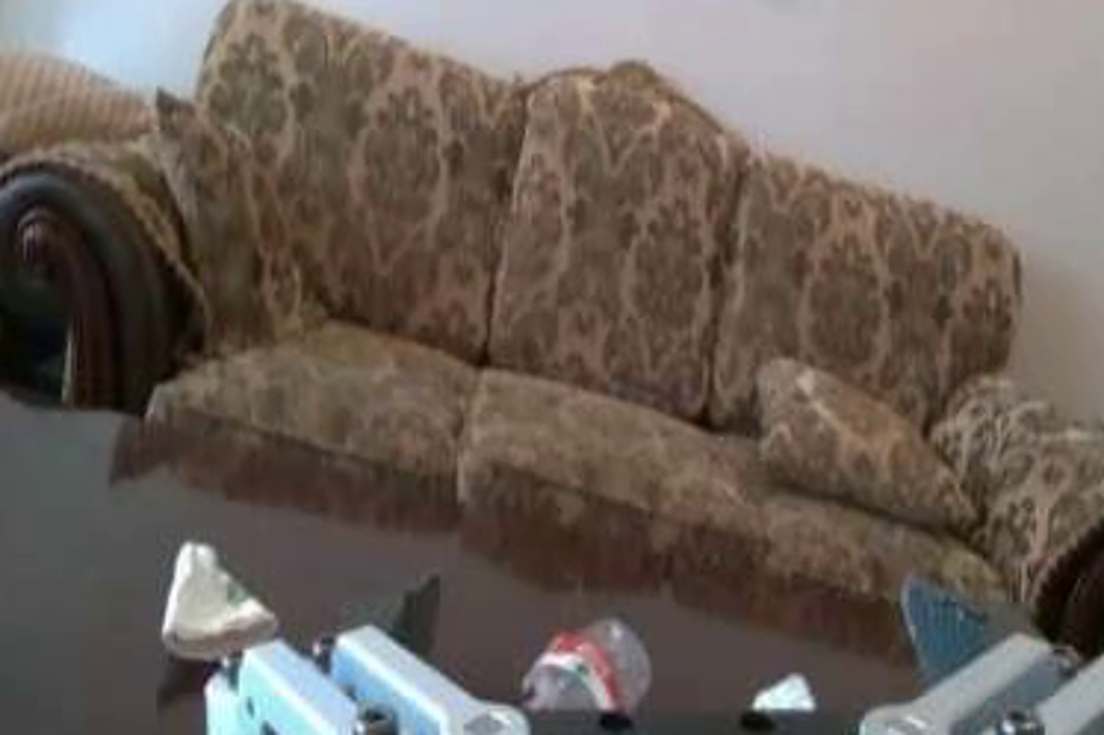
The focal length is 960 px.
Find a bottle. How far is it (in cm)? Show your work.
Pixel: (594, 668)
Endpoints: (536, 663), (651, 666)
Apparent size = √((651 - 536)² + (666 - 663)²) = 115 px
Real size ≈ 11.0 cm
Depth = focal length · real size / apparent size = 960 · 11.0 / 115 = 91.8 cm
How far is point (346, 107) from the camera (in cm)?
224.7
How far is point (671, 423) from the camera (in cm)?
216.6
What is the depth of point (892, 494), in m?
1.937
